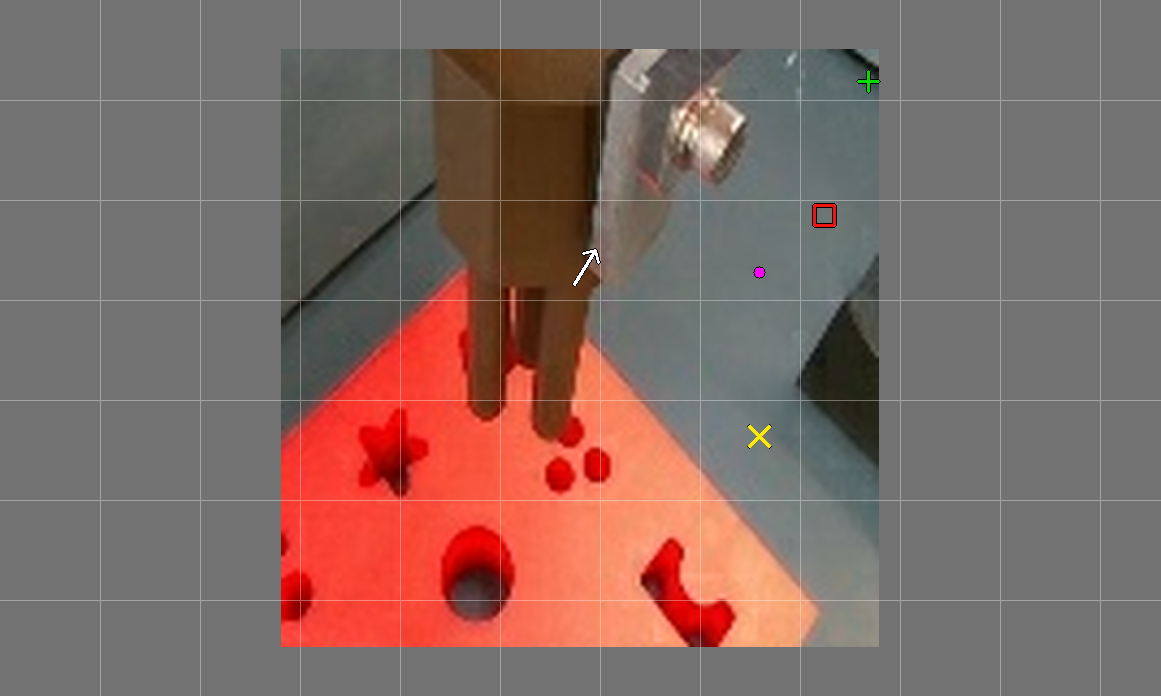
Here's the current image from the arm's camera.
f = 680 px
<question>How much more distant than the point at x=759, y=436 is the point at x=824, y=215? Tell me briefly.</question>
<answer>by 8 centimetres</answer>
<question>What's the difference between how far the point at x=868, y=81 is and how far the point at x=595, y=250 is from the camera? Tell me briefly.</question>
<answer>Roughly 44 centimetres farther from the camera.</answer>
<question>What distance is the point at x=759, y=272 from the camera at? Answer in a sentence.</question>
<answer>It's roughly 48 centimetres from the lens.</answer>
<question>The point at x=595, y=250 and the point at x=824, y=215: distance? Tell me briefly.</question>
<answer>Around 42 centimetres, point to point.</answer>
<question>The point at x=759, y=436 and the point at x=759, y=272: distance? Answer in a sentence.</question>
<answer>My estimate is 9 centimetres.</answer>
